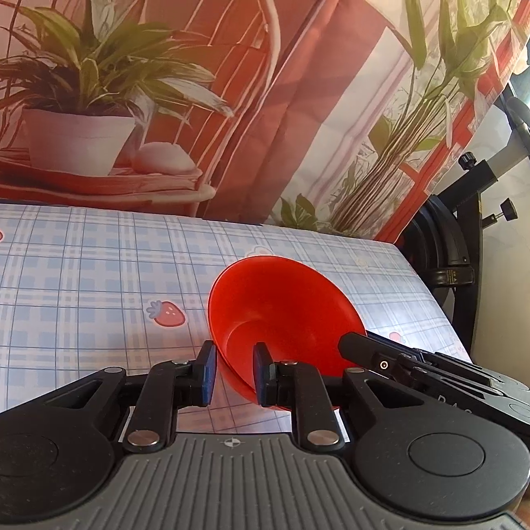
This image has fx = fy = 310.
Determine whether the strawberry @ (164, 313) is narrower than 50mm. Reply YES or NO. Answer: YES
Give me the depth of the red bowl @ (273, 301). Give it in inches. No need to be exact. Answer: about 8in
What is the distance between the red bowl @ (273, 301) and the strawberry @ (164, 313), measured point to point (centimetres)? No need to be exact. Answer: about 9cm
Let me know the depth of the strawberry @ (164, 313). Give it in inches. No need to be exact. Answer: about 9in
